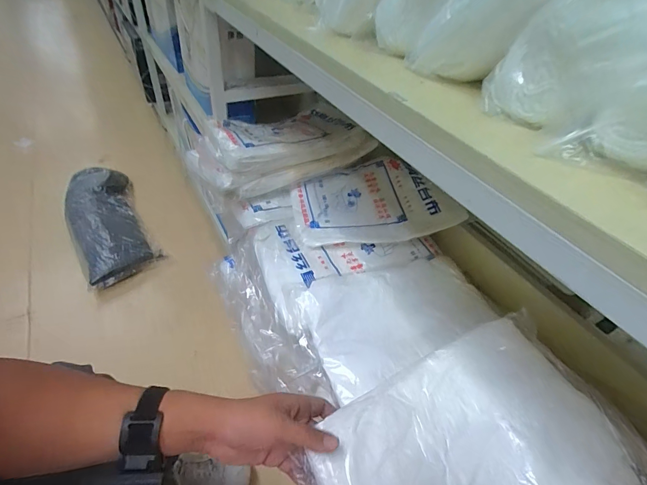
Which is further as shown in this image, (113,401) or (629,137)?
(113,401)

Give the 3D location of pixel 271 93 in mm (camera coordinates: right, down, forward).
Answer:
(-122, -348, 818)

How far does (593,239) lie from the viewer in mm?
192

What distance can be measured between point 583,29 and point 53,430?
52.1 cm

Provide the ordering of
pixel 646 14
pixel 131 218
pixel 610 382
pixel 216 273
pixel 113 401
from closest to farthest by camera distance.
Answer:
1. pixel 646 14
2. pixel 113 401
3. pixel 610 382
4. pixel 216 273
5. pixel 131 218

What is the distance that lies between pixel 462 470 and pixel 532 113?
1.164ft

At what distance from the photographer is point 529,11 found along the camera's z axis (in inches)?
10.03

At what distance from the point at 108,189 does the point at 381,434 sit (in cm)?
137.7

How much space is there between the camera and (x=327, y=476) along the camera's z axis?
1.174 ft

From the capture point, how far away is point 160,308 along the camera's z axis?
112.1 cm

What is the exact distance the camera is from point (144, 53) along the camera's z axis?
1.654m

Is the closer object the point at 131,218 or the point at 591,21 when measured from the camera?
the point at 591,21

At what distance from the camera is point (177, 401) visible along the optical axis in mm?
361

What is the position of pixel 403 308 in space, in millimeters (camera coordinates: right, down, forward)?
(130, 107, 570)

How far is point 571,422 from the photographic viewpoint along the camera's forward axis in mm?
409

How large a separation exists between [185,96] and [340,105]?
0.974m

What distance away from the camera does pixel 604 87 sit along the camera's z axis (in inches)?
8.66

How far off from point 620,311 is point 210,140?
71.6 cm

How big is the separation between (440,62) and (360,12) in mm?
123

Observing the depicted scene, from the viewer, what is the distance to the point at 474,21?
27.8cm

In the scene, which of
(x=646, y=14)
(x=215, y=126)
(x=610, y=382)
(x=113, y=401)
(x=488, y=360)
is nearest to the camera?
(x=646, y=14)

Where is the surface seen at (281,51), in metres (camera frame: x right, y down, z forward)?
(-0.050, -0.227, 0.418)

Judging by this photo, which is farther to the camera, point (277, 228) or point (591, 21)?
point (277, 228)
